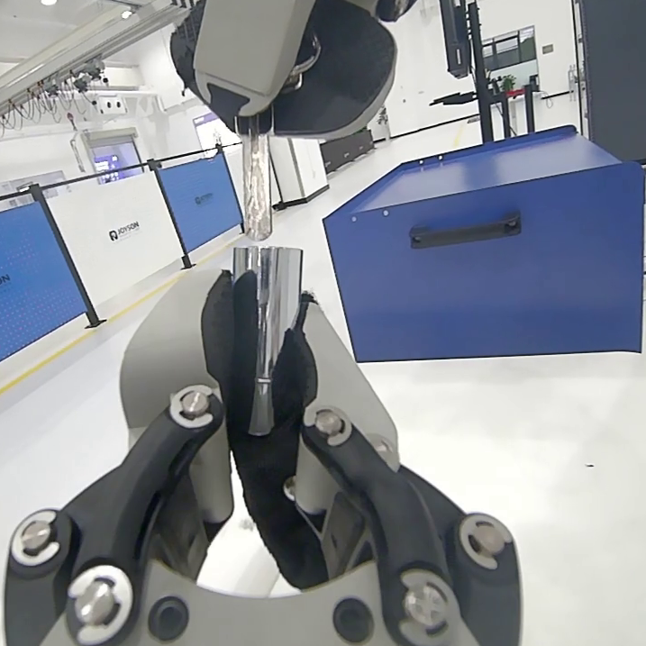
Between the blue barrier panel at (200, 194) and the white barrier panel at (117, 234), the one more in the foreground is the white barrier panel.
